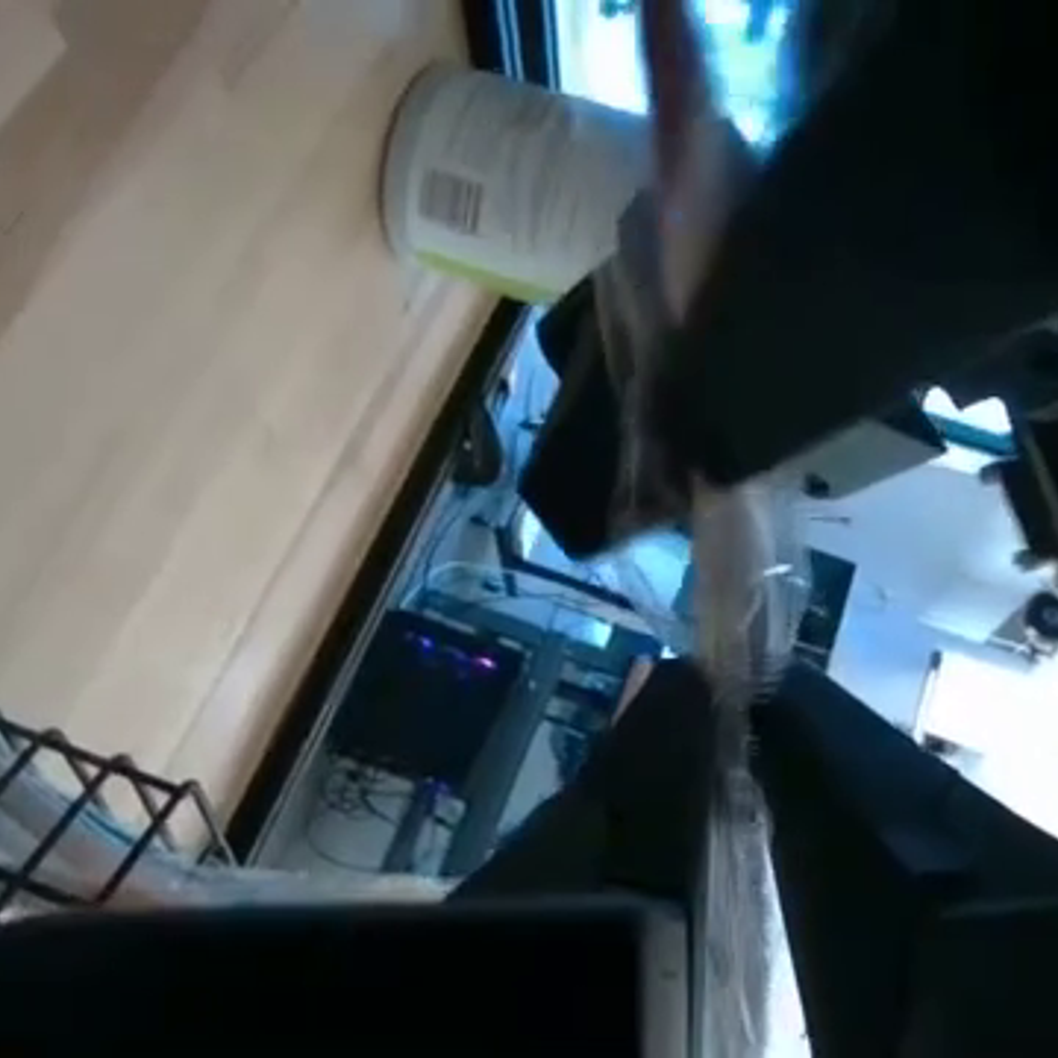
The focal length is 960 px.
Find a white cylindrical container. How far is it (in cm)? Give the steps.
Position in the image: (512, 174)
Endpoints: (482, 284), (539, 89)
Apparent size = sqrt((539 - 482)^2 + (284 - 89)^2) = 203 px
Actual size: about 9.6 cm
Distance from the camera = focal length * actual size / apparent size = 960 * 9.6 / 203 = 45.4 cm
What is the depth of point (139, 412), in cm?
34.5
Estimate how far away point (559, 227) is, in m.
0.446
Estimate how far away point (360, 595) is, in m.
0.582
